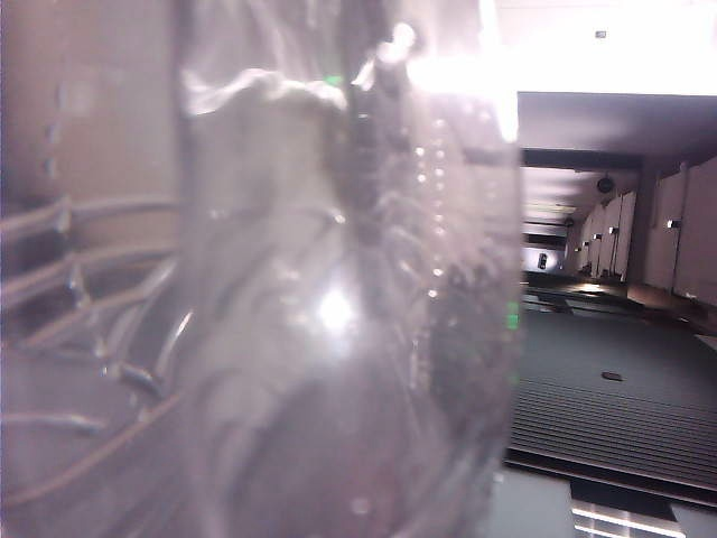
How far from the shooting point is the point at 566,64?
434.8 centimetres

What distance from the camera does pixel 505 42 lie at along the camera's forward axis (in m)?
4.508

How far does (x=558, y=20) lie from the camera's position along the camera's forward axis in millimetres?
4407

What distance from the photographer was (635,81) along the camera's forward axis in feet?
13.732

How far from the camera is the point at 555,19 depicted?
4.416 m

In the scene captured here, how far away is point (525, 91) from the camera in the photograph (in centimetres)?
443.0

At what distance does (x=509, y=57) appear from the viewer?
4.486 m

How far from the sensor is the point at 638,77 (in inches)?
164.66

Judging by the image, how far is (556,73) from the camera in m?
4.365
